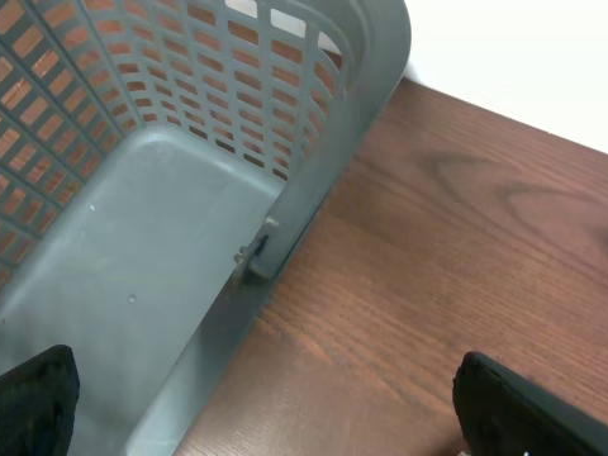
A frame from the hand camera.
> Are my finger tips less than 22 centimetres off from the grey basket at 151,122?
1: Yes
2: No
2
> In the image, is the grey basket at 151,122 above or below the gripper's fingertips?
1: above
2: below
1
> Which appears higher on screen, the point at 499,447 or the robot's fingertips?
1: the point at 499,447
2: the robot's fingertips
2
